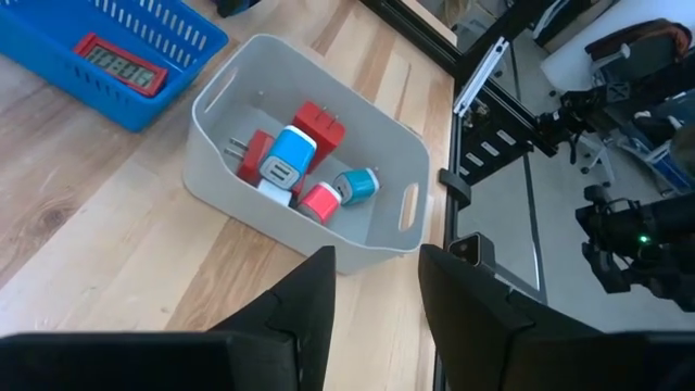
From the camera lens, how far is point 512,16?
1.941 feet

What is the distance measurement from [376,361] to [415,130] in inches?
12.96

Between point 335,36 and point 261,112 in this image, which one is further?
point 335,36

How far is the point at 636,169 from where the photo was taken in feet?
14.154

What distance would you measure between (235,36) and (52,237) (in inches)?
11.16

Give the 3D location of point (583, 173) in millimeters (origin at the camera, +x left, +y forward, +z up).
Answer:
(-2331, 3485, 260)

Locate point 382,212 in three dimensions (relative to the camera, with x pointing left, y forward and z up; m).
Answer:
(-0.033, 0.362, -0.013)

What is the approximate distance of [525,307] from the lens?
66 mm

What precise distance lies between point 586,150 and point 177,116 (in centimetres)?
425.1

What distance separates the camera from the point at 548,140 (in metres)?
0.745

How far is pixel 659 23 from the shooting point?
11.043 feet

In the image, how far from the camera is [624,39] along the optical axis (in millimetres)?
3469

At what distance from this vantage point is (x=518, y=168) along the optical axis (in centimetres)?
277.5

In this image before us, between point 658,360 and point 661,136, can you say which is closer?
point 658,360

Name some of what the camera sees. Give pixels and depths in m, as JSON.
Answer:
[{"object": "pale grey tray", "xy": [223, 168], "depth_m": 0.240}, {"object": "blue tray", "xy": [163, 32], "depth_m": 0.314}]

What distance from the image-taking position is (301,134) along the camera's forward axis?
293 mm

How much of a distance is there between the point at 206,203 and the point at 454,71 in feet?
1.846

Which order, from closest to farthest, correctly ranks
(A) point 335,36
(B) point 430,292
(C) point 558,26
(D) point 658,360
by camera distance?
1. (D) point 658,360
2. (B) point 430,292
3. (A) point 335,36
4. (C) point 558,26
